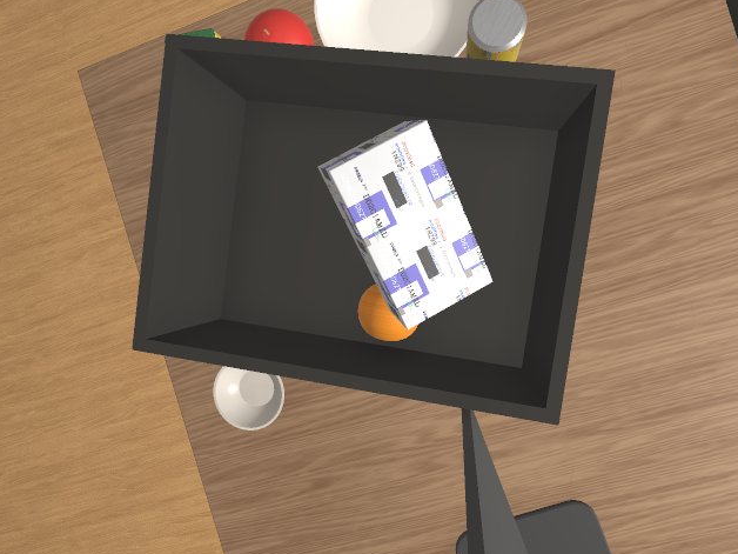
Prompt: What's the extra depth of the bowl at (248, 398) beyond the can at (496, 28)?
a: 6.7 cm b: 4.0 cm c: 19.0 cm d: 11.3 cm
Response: c

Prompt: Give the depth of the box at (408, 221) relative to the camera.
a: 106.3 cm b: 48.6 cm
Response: b

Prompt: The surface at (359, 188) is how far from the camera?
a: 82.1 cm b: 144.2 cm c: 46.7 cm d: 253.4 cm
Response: c

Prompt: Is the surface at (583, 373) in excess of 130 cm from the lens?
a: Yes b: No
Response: b

